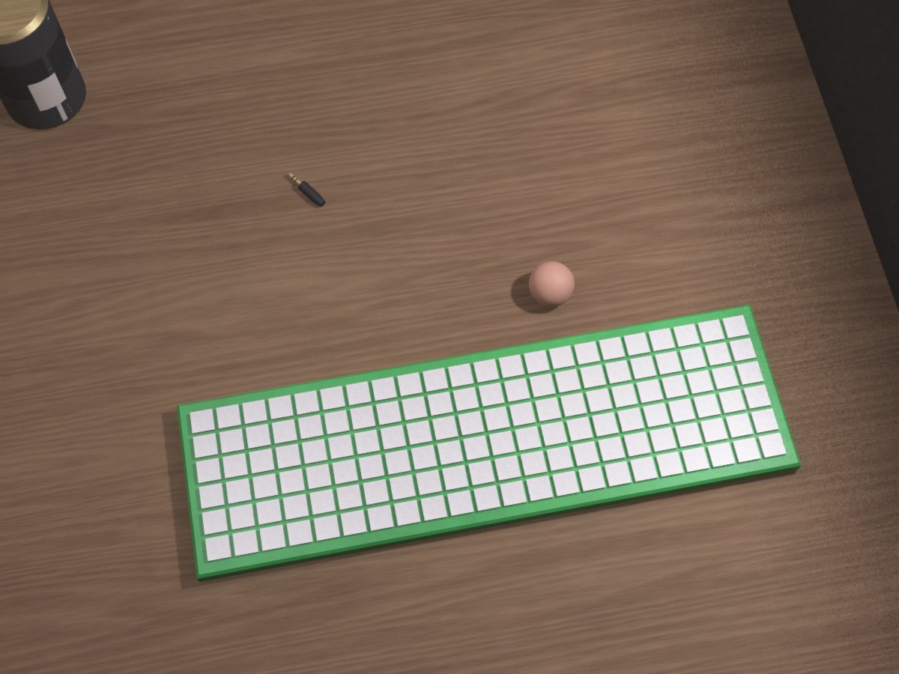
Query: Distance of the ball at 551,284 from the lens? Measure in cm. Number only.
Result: 96.8
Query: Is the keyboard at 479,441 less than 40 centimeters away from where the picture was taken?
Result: no
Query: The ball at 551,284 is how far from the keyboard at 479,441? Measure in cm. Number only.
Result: 13.1
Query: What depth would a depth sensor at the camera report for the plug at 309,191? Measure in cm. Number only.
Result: 102.6
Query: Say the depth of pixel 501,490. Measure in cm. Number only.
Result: 92.0
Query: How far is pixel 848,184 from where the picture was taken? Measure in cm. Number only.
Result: 104.2
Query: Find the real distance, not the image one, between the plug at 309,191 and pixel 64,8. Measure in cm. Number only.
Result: 28.3
